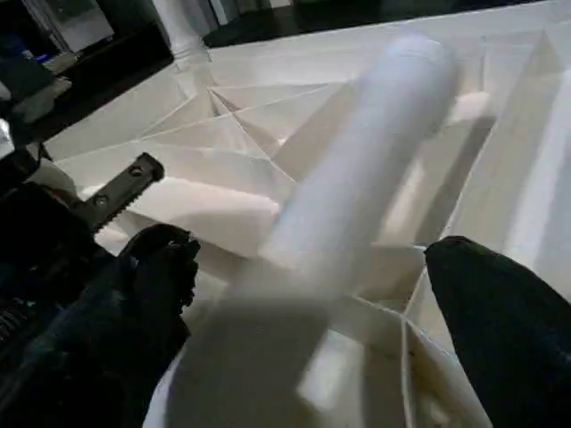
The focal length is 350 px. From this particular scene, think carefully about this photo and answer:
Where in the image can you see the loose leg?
(356,187)

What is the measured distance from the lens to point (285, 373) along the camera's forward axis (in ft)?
0.508

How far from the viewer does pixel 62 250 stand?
0.160 metres
